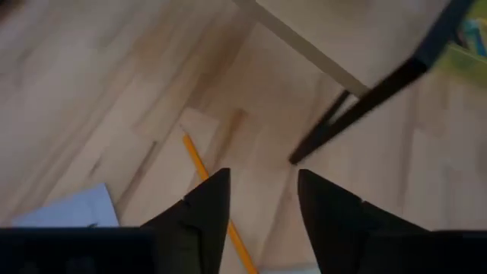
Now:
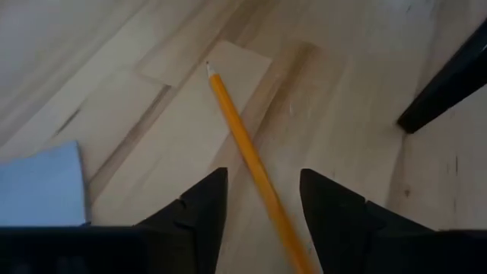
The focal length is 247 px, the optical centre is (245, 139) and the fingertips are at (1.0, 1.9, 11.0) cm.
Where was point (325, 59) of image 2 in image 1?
[252, 120]
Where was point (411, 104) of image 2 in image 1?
[295, 148]
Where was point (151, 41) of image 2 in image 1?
[141, 108]
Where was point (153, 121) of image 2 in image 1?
[150, 165]
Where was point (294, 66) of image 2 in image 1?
[232, 125]
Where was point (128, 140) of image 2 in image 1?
[136, 178]
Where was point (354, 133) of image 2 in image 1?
[265, 166]
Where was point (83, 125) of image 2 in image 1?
[105, 170]
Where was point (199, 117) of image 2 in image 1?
[177, 162]
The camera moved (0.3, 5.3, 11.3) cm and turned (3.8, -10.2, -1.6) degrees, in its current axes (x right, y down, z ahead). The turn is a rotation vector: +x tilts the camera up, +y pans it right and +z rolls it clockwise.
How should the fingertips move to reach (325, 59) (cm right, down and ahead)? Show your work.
Same point in image 1: (252, 120)
Lens distortion: small
Corrected for the turn = (252, 120) rotated by (-3.8, 10.2, 1.6) degrees = (297, 137)
Disparity in y = 137 - 59 = 78 px
Pixels from centre = 137 - 139 = -2 px
Depth = (focal length · move down - pixels from centre · move ahead) / disparity = (247 · 5.3 - (-2) · 11.3) / 78 = (1309.1 - (-22.6)) / 78 = 1331.7 / 78 = 17.1 cm
Right of the camera = (x - centre x) · depth / focal length = (325 - 245) · 17.1 / 247 = 5.5 cm
Down from the camera = (y - centre y) · depth / focal length = (59 - 139) · 17.1 / 247 = -5.5 cm
Offset = (right, down, depth) - fingertips = (5.5, -5.5, 17.1) - (1.0, 1.9, 11.0) = (4.5, -7.4, 6.1) cm
Between the fingers? no
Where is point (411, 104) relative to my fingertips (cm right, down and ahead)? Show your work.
Same point in image 1: (295, 148)
Lens distortion: small
Corrected for the turn = (295, 148) rotated by (-3.8, 10.2, 1.6) degrees = (343, 168)
Disparity in x = 343 - 411 = -68 px
Pixels from centre = 343 - 245 = 98 px
Depth = (focal length · move right - pixels from centre · move ahead) / disparity = (247 · 0.3 - 98 · 11.3) / (-68) = (74.1 - 1107.4) / (-68) = -1033.3 / (-68) = 15.2 cm
Right of the camera = (x - centre x) · depth / focal length = (411 - 245) · 15.2 / 247 = 10.2 cm
Down from the camera = (y - centre y) · depth / focal length = (104 - 139) · 15.2 / 247 = -2.2 cm
Offset = (right, down, depth) - fingertips = (10.2, -2.2, 15.2) - (1.0, 1.9, 11.0) = (9.2, -4.1, 4.2) cm
Between the fingers? no
